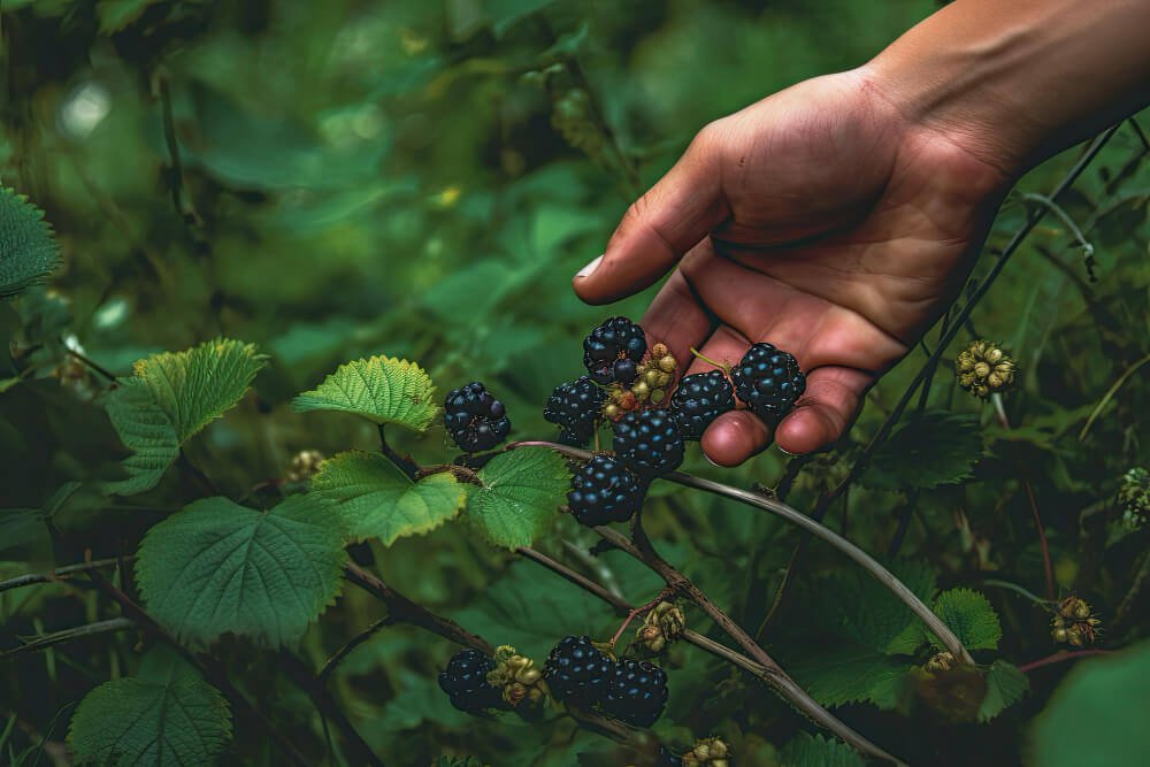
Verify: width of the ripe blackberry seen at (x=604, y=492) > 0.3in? Yes
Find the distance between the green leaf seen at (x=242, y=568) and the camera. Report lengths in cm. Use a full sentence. In this image, the depth of the green leaf seen at (x=242, y=568) is roughly 33.4cm.
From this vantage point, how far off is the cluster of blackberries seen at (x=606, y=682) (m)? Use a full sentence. The cluster of blackberries seen at (x=606, y=682) is at a depth of 0.365m.
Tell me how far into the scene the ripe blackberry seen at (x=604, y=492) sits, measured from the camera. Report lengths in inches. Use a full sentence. From the lens, the ripe blackberry seen at (x=604, y=492) is about 13.7in away.
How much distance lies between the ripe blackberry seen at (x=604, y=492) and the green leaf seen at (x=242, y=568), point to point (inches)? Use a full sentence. Between the ripe blackberry seen at (x=604, y=492) and the green leaf seen at (x=242, y=568), the distance is 4.2in.
